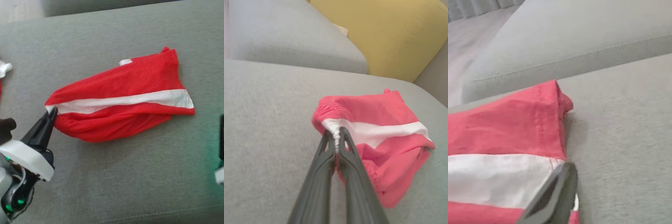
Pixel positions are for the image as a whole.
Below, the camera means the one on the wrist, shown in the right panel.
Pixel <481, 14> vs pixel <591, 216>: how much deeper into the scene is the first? Pixel <481, 14> is farther by 3656 millimeters.
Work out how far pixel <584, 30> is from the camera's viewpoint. Somewhere near 685 millimeters.
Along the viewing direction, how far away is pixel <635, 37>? About 619 millimeters from the camera.
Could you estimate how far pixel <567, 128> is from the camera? About 292 millimeters from the camera.
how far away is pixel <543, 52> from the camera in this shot Maybe 674 millimeters.
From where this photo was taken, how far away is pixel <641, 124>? Roughly 262 millimeters from the viewpoint.
